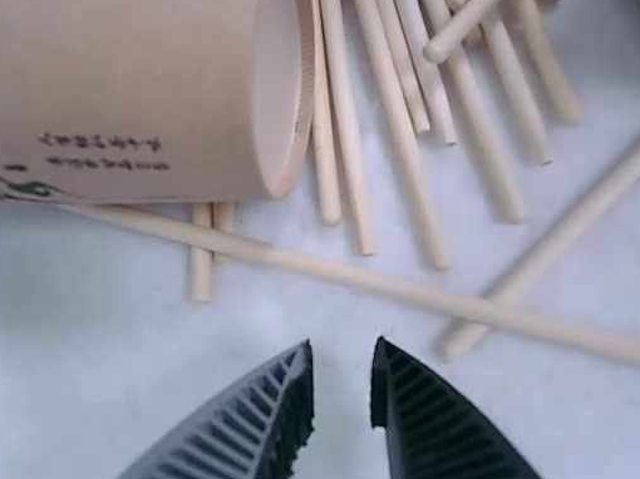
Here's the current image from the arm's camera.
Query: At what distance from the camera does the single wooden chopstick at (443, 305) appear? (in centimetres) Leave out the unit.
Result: 16.5
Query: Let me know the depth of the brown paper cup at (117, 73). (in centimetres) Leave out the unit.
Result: 10.8
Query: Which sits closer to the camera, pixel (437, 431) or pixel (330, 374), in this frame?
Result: pixel (437, 431)
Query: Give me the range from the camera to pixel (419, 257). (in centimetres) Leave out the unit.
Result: 17.6
